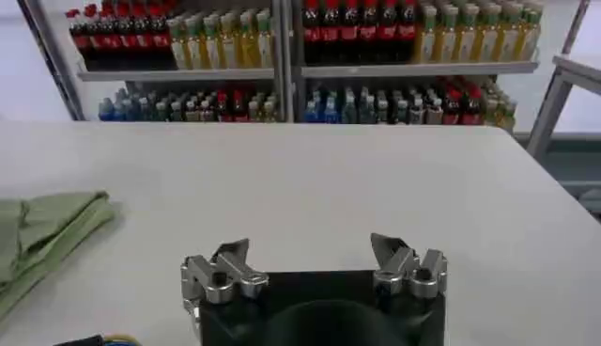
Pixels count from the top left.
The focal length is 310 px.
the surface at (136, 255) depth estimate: 0.337 m
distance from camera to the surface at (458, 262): 0.313 m
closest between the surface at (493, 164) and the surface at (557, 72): The surface at (493, 164)
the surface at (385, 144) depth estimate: 0.530 m
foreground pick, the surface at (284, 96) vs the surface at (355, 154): The surface at (355, 154)
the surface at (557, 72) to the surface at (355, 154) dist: 0.990 m
